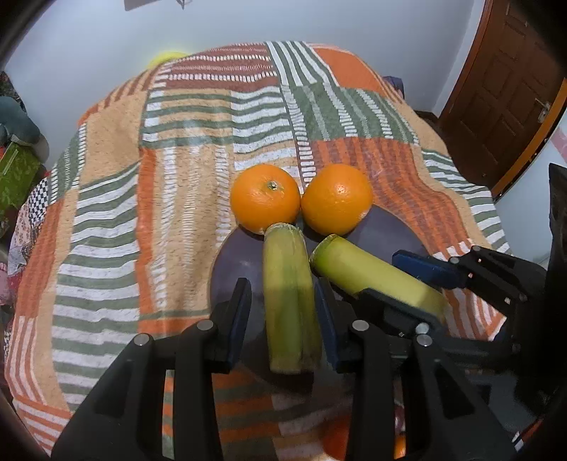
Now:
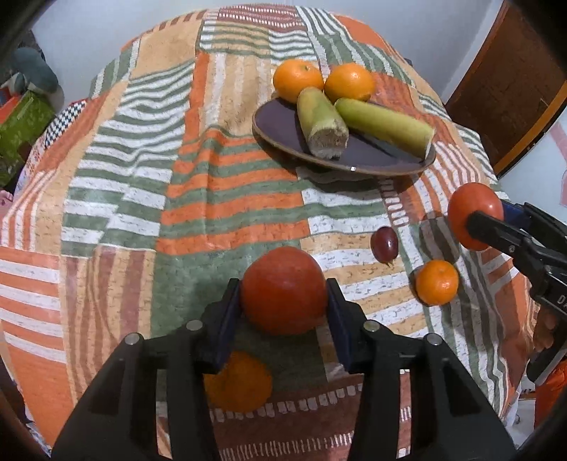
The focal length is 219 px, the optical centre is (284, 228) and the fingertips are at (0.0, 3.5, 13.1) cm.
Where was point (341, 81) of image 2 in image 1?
[323, 201]
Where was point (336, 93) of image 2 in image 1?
[316, 223]
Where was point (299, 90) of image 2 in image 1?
[265, 227]
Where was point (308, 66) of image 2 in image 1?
[274, 182]
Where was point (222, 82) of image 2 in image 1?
[172, 201]
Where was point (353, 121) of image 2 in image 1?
[340, 283]
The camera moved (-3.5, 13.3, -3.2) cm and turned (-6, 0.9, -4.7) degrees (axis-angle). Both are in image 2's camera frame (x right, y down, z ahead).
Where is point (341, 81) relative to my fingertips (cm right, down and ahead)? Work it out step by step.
Same point in image 1: (323, 201)
Lens distortion: too large to triangulate
Estimated depth ~ 20.2 cm
Right of the camera ~ 6.5 cm
Down from the camera ~ -16.9 cm
From the fingertips = (right, down, depth) - fingertips = (6.5, -16.9, 20.2) - (0.0, 3.5, 13.1) = (6.5, -20.4, 7.1) cm
Between the fingers? no
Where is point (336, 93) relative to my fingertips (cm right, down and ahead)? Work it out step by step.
Same point in image 1: (316, 223)
Lens distortion: too large to triangulate
Estimated depth ~ 21.2 cm
Right of the camera ~ 6.0 cm
Down from the camera ~ -15.6 cm
From the fingertips = (right, down, depth) - fingertips = (6.0, -15.6, 21.2) - (0.0, 3.5, 13.1) = (6.0, -19.1, 8.1) cm
Between the fingers? no
